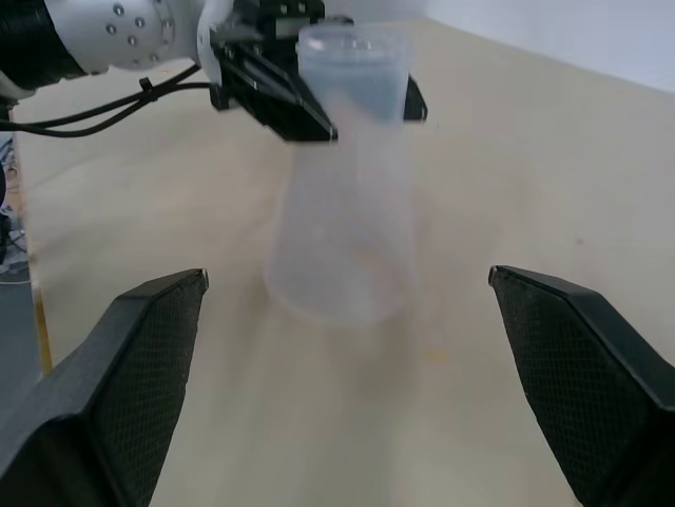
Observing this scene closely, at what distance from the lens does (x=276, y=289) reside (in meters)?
0.28

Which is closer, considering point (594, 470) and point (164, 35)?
point (594, 470)

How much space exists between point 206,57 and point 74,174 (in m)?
0.27

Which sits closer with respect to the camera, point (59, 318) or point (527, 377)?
point (527, 377)

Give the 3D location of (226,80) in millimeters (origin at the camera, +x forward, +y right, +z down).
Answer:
(202, -52, -84)

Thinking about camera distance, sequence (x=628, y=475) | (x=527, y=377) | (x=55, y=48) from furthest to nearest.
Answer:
(x=55, y=48)
(x=527, y=377)
(x=628, y=475)

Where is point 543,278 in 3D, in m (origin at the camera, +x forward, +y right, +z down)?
(0.086, 0.044, 0.005)

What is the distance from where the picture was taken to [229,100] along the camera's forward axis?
210 millimetres

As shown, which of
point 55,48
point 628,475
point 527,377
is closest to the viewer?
point 628,475

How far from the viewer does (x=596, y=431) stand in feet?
0.21

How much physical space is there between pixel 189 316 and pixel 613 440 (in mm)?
80

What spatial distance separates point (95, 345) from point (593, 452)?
0.08m

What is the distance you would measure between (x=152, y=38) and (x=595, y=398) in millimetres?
275

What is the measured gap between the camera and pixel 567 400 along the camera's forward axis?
70 mm

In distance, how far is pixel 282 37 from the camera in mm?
208

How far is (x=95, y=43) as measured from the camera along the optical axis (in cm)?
23.7

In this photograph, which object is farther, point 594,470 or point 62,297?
point 62,297

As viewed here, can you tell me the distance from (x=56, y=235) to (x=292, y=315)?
0.713 feet

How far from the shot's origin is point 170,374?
77 mm

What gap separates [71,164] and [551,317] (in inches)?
18.49

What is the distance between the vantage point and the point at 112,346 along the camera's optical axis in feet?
0.20

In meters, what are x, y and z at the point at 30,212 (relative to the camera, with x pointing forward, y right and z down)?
(0.357, -0.262, -0.035)

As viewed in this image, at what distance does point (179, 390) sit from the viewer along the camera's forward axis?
82mm
